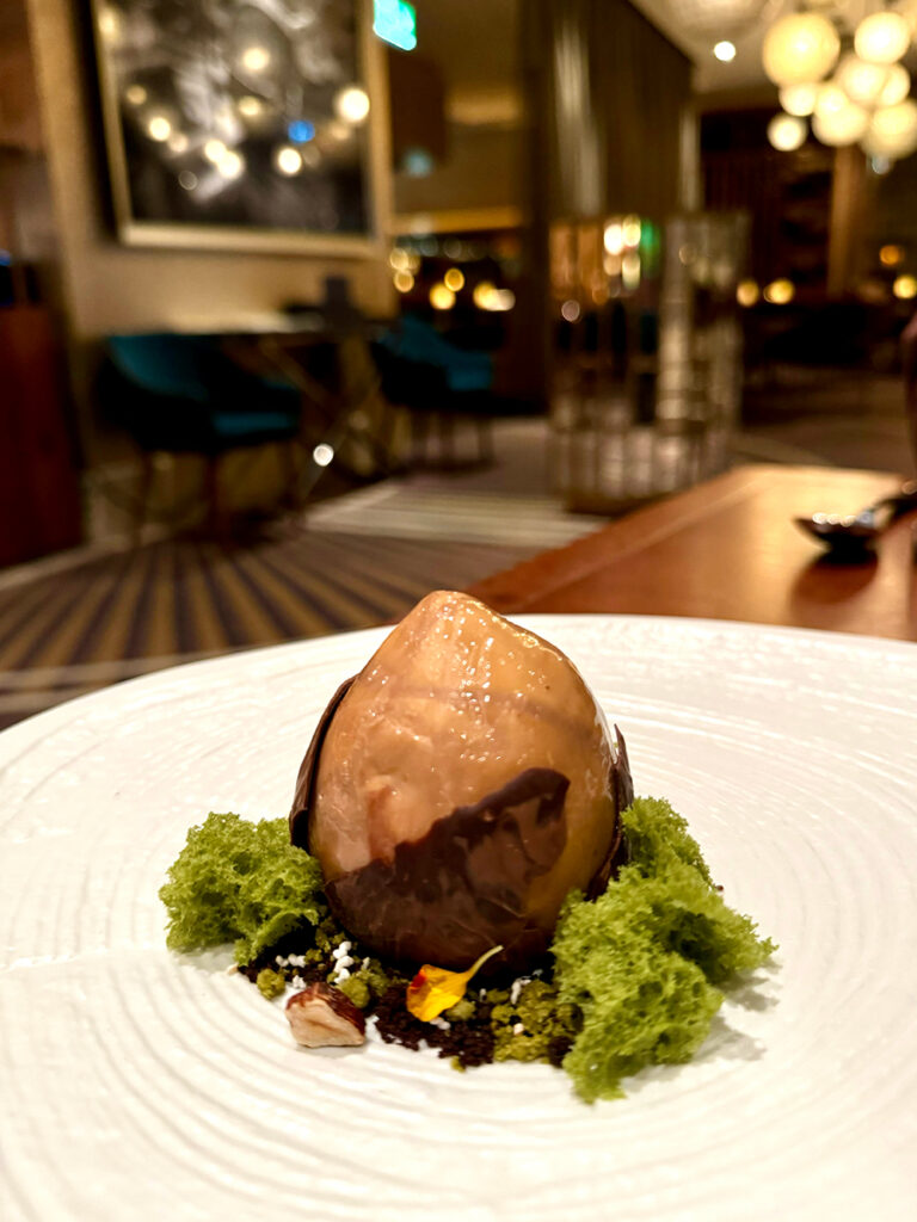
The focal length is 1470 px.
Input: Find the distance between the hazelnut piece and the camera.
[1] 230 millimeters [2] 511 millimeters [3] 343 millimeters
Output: 1
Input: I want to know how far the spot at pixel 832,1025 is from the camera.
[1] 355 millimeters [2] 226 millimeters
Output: 2
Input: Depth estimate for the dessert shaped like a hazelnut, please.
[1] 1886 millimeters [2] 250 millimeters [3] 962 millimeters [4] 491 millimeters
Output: 2
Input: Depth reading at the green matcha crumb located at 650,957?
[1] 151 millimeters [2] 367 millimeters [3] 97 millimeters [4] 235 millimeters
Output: 4
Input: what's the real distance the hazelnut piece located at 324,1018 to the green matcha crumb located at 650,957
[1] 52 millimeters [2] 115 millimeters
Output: 1
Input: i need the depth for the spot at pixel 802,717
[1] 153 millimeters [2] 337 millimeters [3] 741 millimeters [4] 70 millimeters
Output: 2
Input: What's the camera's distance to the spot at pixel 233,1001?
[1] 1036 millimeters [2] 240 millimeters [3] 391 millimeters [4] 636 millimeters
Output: 2
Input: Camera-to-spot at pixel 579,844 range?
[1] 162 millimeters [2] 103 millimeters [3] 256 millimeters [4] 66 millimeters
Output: 3
